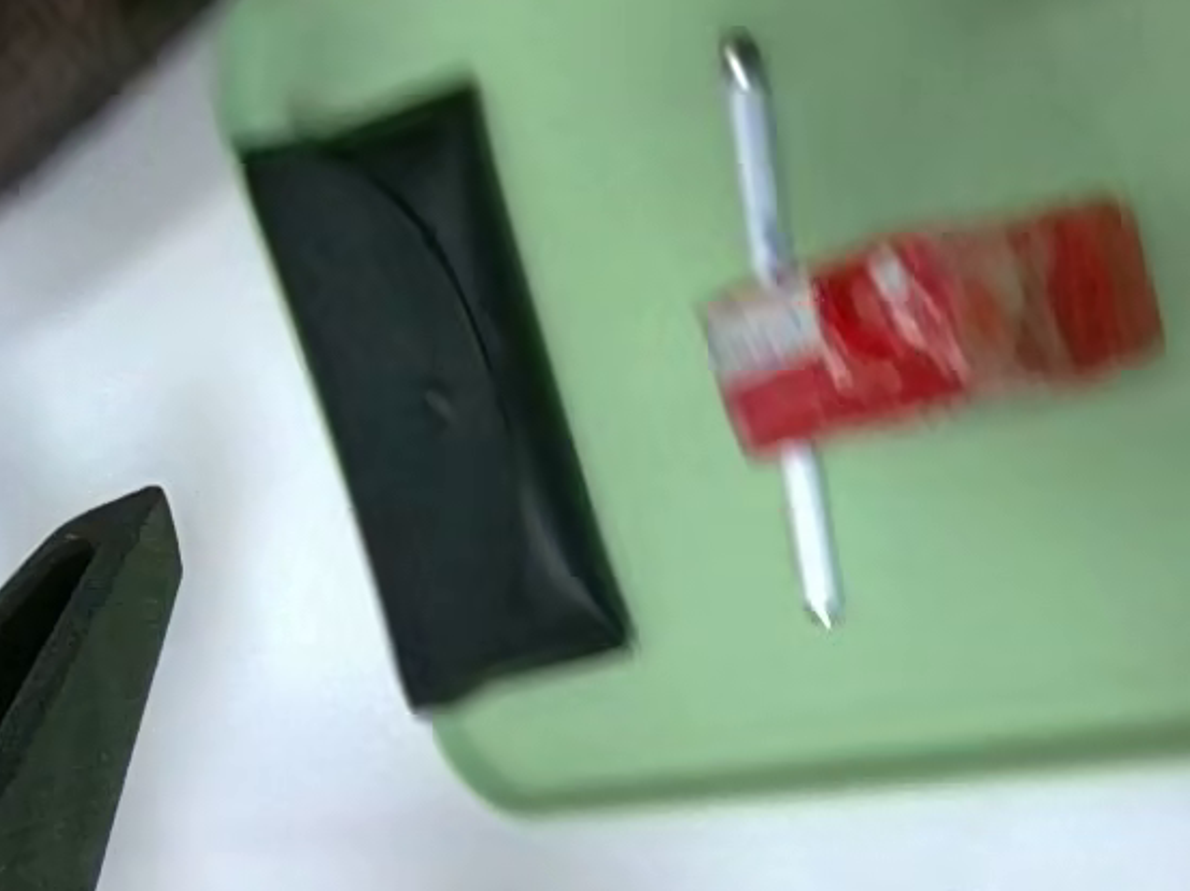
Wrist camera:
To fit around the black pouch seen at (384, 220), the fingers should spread 6.4 cm.
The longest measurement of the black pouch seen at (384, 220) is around 15.6 cm.
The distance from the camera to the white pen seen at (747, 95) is 32.4 cm.
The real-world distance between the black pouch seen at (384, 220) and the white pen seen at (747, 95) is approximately 10.5 cm.
